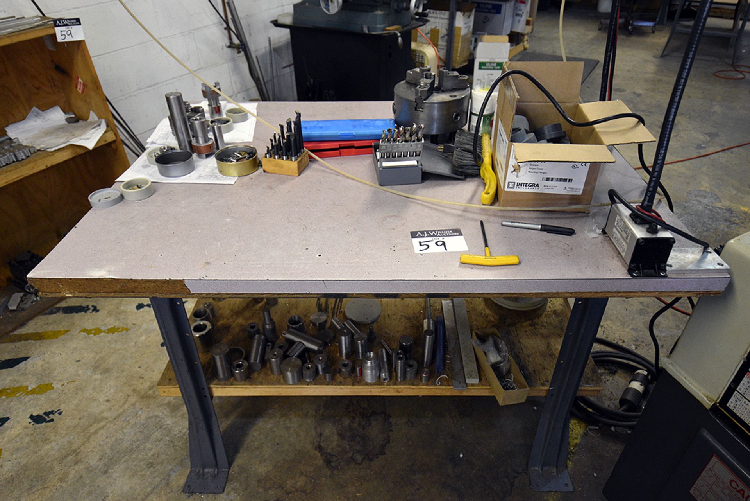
(1) Now determine: the electrical junction box @ (638, 243) or the blue plastic tool case, which is farther from the camera? Reply in plain English.
Solution: Of the electrical junction box @ (638, 243) and the blue plastic tool case, the camera is farther from the blue plastic tool case.
(2) In this picture, how far from the camera is pixel (260, 262)? A rough figure will do. Reply in plain English.
Solution: From the viewpoint of this photo, pixel (260, 262) is 1.2 m away.
(3) How far from the camera would you say pixel (358, 371) is? A rough figure will do. Reply in plain English.
Solution: From the viewpoint of this photo, pixel (358, 371) is 1.5 m away.
